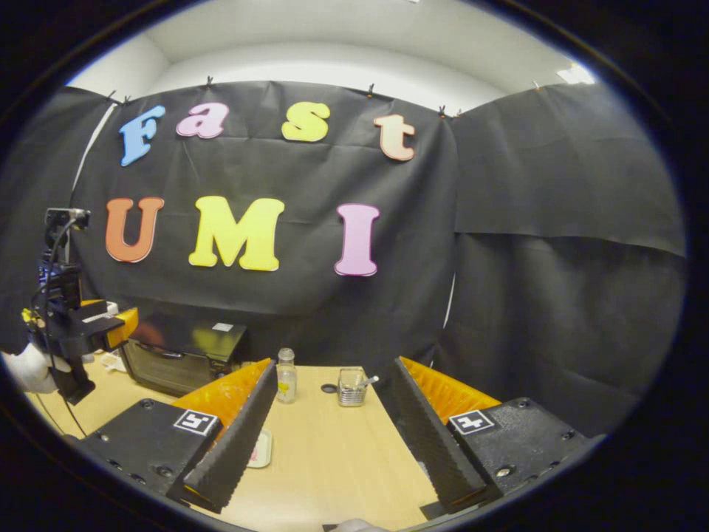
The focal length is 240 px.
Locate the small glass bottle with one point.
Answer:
[286, 375]

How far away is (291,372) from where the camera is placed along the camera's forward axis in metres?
0.541

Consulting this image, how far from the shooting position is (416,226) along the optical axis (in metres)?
1.011

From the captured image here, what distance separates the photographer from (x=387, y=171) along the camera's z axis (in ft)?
3.239

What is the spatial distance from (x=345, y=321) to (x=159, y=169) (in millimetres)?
1104

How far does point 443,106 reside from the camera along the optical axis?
1.102 meters

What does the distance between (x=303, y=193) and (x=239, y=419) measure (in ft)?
3.024

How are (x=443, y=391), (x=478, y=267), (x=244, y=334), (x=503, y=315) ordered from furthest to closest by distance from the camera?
(x=478, y=267) → (x=503, y=315) → (x=244, y=334) → (x=443, y=391)

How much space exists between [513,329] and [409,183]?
2.615ft

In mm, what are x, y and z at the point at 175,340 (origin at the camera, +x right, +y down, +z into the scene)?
(-447, 215, 443)

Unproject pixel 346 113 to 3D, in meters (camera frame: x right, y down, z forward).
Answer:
(-0.018, -0.846, 0.932)

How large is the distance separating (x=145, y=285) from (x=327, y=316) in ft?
2.595

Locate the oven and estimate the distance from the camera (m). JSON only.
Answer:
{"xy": [182, 355], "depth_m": 0.402}

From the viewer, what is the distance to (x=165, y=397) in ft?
1.263

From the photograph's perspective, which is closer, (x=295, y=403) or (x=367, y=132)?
(x=295, y=403)

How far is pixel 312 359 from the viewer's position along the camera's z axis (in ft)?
2.939

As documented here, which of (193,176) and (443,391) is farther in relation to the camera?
(193,176)

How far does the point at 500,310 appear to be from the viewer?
0.746 meters

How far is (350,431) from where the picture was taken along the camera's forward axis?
0.450 metres
